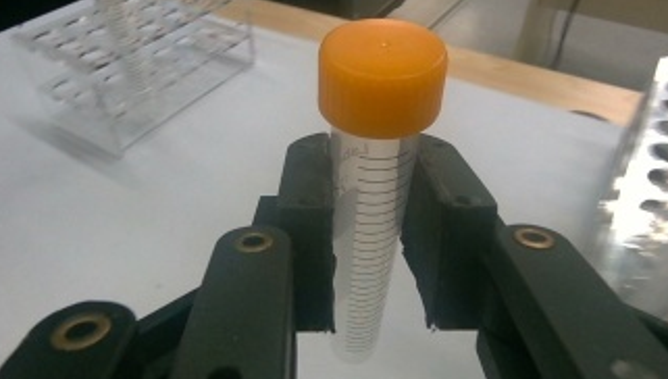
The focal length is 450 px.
[request] the depth at the spot at (336, 90)?
[reply] 6.7 cm
[request] How far does the camera sit from the spot at (400, 15)?
[reply] 207.4 cm
[request] the spot at (429, 250) further from lens than the spot at (492, 61)
Answer yes or no.
[reply] No
[request] Tell me if the spot at (340, 76) is farther away than the spot at (321, 119). Answer yes or no.
[reply] No
[request] Let me know the depth of the orange cap at (381, 132).
[reply] 7.0 cm
